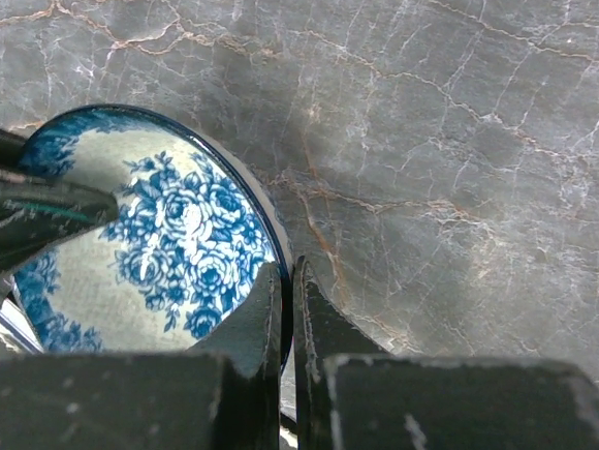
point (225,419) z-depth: 3.6 cm.
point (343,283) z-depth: 20.1 cm.
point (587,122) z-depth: 16.8 cm.
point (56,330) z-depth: 17.9 cm.
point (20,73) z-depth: 24.9 cm.
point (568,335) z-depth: 17.5 cm.
